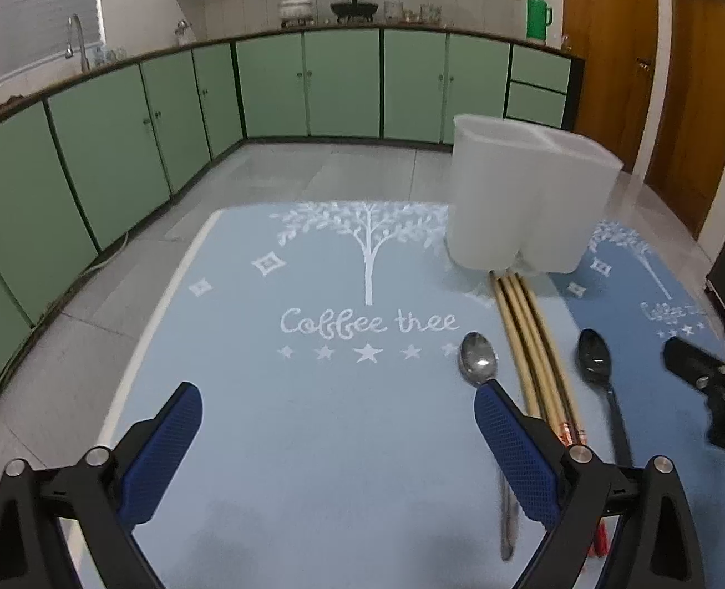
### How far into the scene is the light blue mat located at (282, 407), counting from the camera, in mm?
196 mm

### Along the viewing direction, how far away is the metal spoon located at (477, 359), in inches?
8.3 in

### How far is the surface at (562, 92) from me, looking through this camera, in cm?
145.0 cm

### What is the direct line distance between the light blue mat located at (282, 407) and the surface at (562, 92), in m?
2.132 m

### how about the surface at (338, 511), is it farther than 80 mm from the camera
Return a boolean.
True

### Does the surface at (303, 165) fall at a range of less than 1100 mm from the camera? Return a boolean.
False

